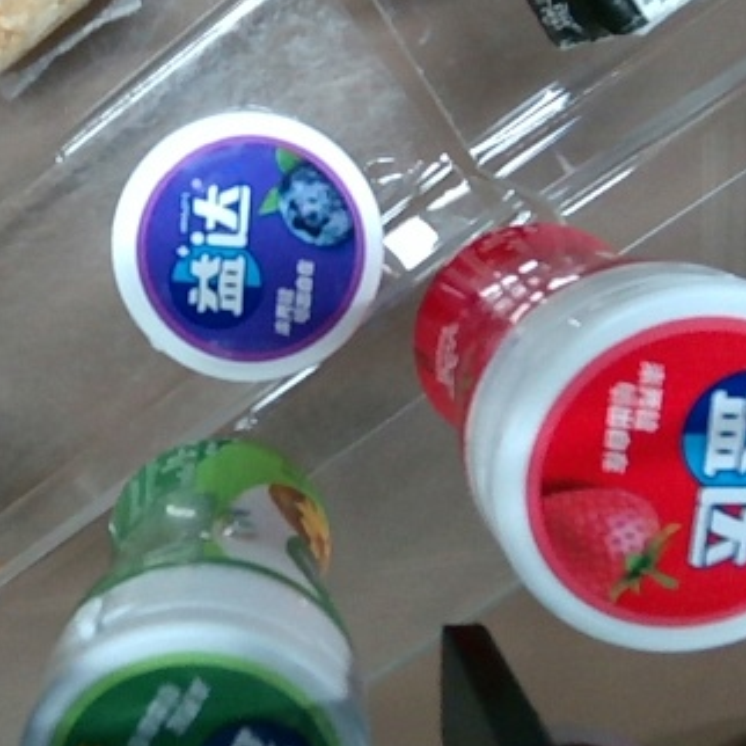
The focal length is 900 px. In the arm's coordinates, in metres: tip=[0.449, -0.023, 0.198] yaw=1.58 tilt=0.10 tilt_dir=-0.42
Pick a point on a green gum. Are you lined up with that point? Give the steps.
Green gum: pixel (198, 737)
Spot straight below the gripper: (195, 637)
Error right in the image: about 0.003 m
Error up in the image: about -0.001 m
Image right, in the arm's axes = (cos(yaw), sin(yaw)) = (cos(1.58), sin(1.58)) = (-0.009, 1.000)
Image up, in the arm's axes = (-sin(yaw), cos(yaw)) = (-1.000, -0.009)
Move = error right * image right + error up * image up = 0.003 * (-0.009, 1.000) + (-0.001) * (-1.000, -0.009) = (0.001, 0.003) m
Goal = tip + move = (0.449, -0.023) + (0.001, 0.003) = (0.450, -0.020) m
Distance to move = sqrt(0.001^2 + 0.003^2) = 0.003 m
Lined up (within 0.02 m)? 0.003 < 0.02, so yes
